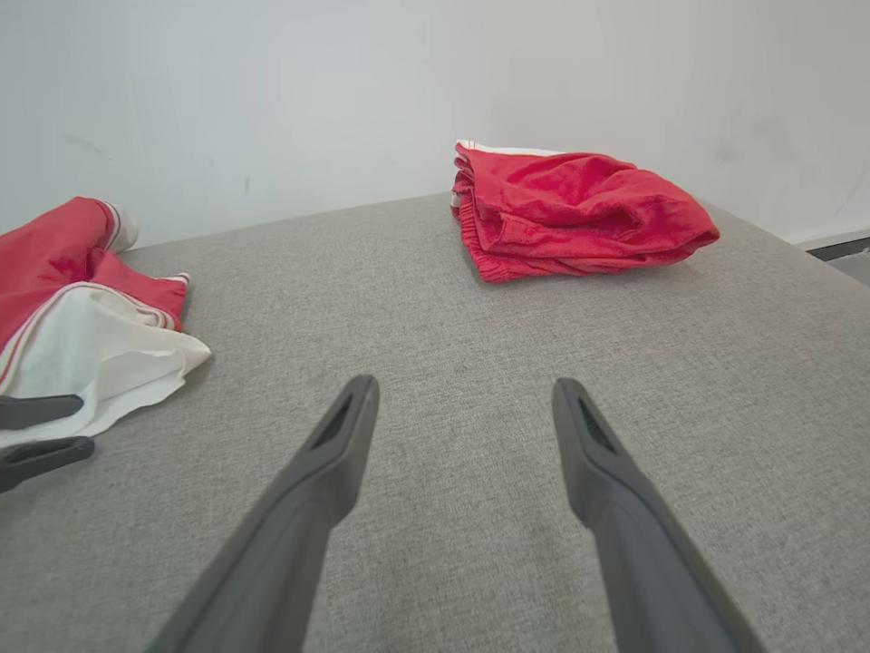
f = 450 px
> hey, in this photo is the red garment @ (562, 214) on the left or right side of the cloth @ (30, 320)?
right
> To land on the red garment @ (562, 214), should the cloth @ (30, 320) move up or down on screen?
up
